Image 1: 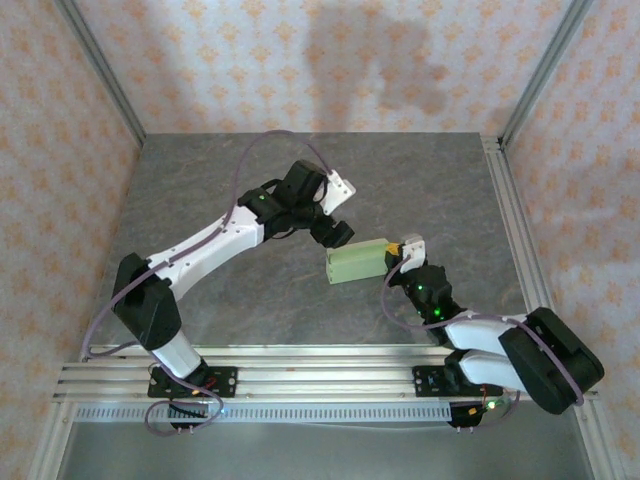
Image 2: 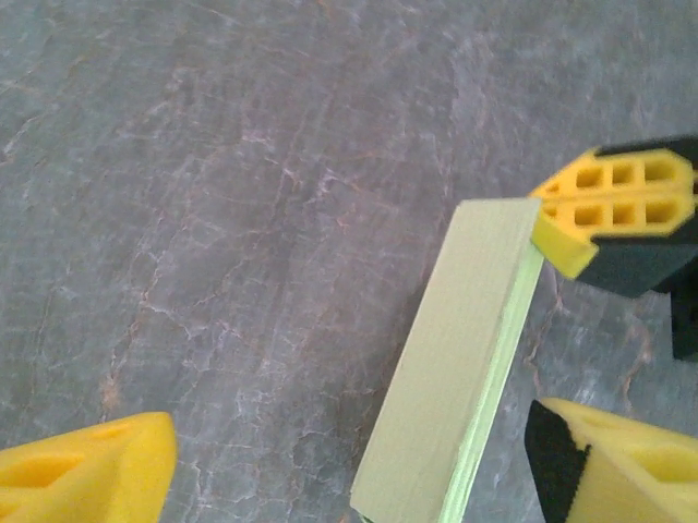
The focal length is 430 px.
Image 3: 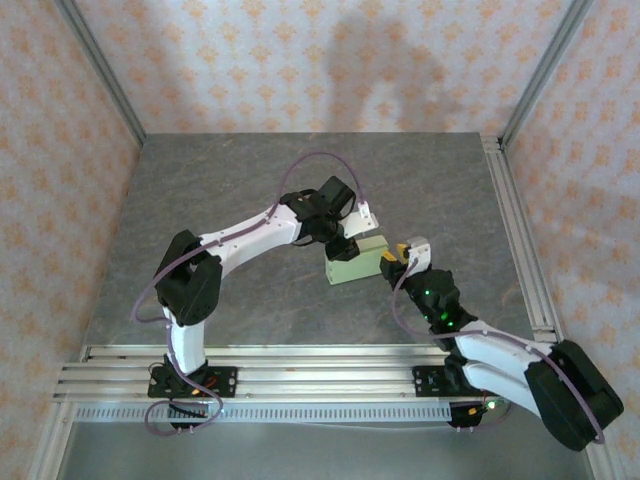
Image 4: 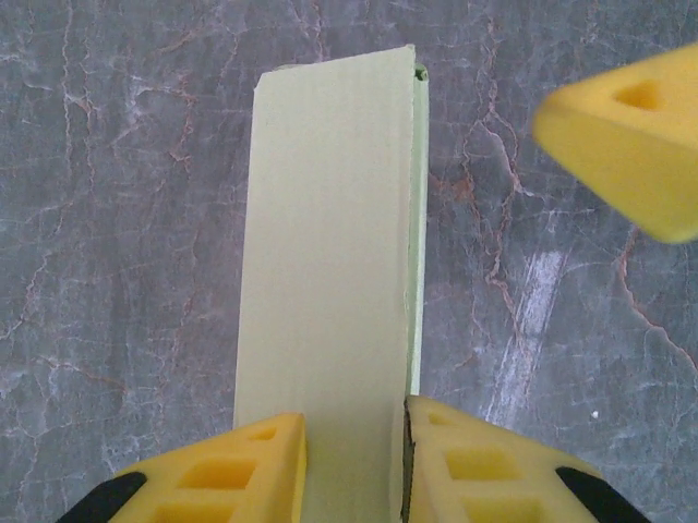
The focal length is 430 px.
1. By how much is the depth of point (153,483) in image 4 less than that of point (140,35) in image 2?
30.2 centimeters.
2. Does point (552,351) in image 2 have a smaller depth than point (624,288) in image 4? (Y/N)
N.
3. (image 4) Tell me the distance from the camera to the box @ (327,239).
9.5 centimeters.
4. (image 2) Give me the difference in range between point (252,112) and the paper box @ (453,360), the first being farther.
16.8 centimeters.
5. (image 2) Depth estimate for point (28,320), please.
28.9 centimeters.
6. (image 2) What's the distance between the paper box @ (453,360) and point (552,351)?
15.2 centimeters.
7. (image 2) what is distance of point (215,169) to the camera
32.8 centimeters.
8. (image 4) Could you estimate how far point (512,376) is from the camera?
20.2 centimeters.
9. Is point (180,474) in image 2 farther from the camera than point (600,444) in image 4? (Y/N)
Y.
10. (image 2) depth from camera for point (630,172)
17.9 centimeters.
